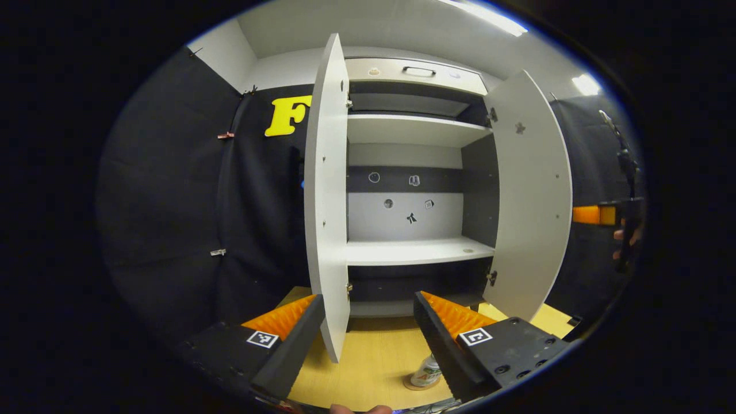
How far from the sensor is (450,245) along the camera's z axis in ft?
1.931

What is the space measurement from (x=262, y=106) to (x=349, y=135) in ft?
2.596

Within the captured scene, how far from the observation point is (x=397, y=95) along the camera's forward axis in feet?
1.821

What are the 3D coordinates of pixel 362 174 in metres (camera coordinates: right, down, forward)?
(-0.018, -0.161, 0.729)

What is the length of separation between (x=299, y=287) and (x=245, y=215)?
0.545 metres

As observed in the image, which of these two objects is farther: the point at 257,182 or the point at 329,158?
the point at 257,182

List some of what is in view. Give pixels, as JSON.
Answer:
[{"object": "round cork coaster", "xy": [415, 385]}]

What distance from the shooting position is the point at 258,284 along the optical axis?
840 mm

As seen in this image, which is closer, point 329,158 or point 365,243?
point 329,158

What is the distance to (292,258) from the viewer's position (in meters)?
0.909

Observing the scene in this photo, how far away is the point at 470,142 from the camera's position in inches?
24.04

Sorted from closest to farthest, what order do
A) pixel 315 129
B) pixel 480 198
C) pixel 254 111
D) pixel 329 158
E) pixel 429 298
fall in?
pixel 429 298 → pixel 315 129 → pixel 329 158 → pixel 480 198 → pixel 254 111

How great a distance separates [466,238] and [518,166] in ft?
1.361

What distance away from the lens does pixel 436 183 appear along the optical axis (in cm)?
73.7

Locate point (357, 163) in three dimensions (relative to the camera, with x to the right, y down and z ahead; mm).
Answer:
(-37, -213, 727)

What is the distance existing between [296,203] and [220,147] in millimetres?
605

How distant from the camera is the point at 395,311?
0.491 meters

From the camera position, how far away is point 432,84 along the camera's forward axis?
0.452 meters
